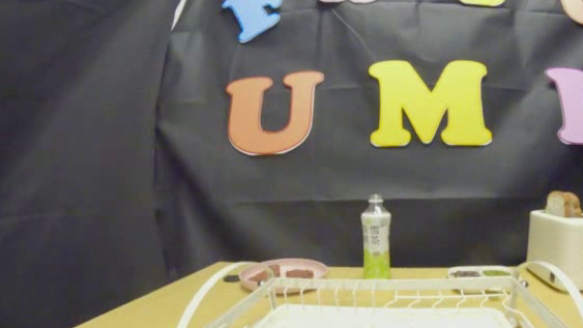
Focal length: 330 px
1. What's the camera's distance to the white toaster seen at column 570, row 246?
43.8 cm
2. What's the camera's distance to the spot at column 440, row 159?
86.2 cm
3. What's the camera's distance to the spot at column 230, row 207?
100.1 cm
